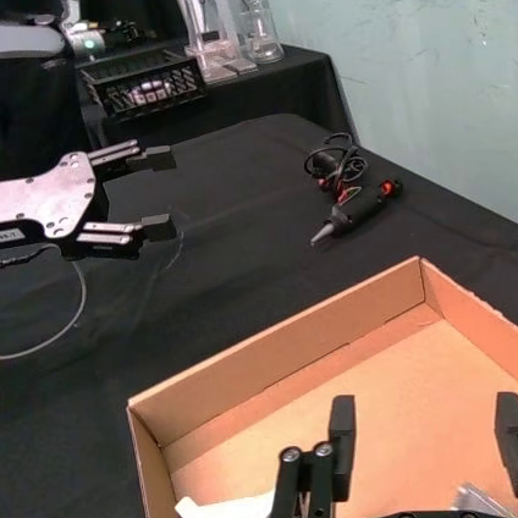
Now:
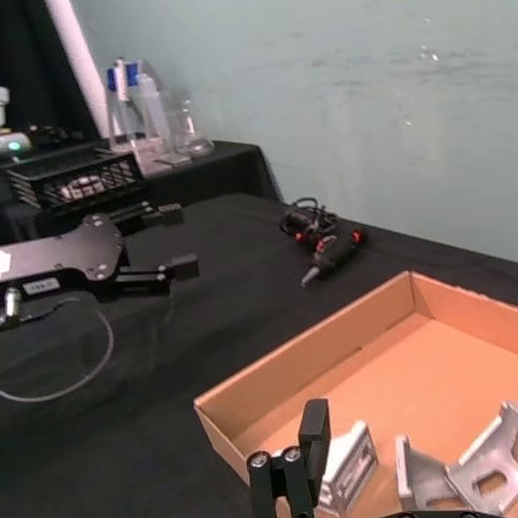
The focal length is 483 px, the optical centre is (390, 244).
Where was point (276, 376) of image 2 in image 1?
[234, 375]
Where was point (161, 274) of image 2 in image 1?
[127, 236]
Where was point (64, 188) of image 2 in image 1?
[128, 93]
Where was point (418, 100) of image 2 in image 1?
[498, 15]
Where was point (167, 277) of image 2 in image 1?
[136, 239]
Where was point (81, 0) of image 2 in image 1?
out of view
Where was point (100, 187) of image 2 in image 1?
[163, 93]
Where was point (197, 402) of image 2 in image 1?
[131, 402]
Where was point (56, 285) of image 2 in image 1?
[21, 235]
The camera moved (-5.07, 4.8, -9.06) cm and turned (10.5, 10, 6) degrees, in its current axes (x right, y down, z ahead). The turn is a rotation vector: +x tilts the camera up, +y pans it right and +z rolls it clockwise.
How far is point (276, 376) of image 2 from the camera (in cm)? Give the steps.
In image 1: (234, 375)
Lens distortion: small
Corrected for the turn = (234, 375) rotated by (-10.5, -10, -6) degrees = (140, 515)
Shift in y = 515 - 376 = 139 px
Pixels from centre = 515 - 244 = 271 px
Depth = (focal length × move down - pixels from centre × move ahead) / shift = (483 × 4.8 - 271 × (-9.06)) / 139 = (2318.4 - (-2455.26)) / 139 = 4773.66 / 139 = 34.3 cm
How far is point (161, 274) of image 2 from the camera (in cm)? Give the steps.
In image 1: (127, 236)
Lens distortion: small
Corrected for the turn = (127, 236) rotated by (-10.5, -10, -6) degrees = (3, 367)
Shift in x = 3 - 161 = -158 px
Pixels from centre = 3 - 390 = -387 px
Depth = (focal length × move right - pixels from centre × move ahead) / shift = (483 × (-5.07) - (-387) × (-9.06)) / (-158) = (-2448.81 - 3506.22) / (-158) = -5955.03 / (-158) = 37.7 cm
